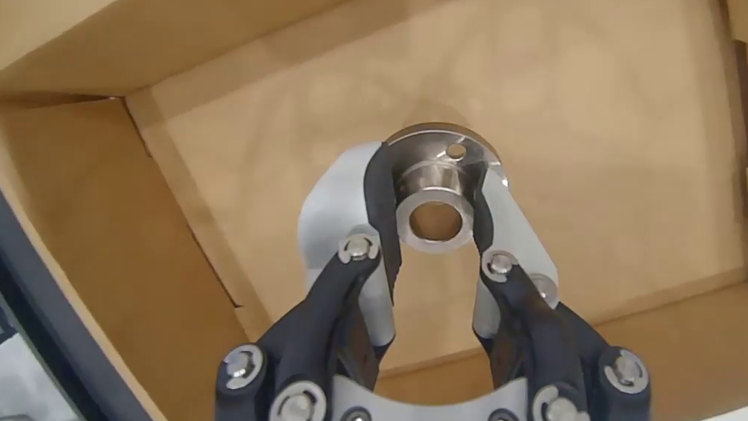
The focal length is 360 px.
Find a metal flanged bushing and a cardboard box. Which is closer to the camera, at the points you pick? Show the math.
Metal flanged bushing: at (436, 160), depth ~ 13.1 cm
Cardboard box: at (310, 24), depth ~ 15.7 cm
Compare the depths: 13.1 < 15.7
Closer to the camera: metal flanged bushing
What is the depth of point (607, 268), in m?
0.184
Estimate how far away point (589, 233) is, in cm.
17.8
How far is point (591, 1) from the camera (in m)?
0.146
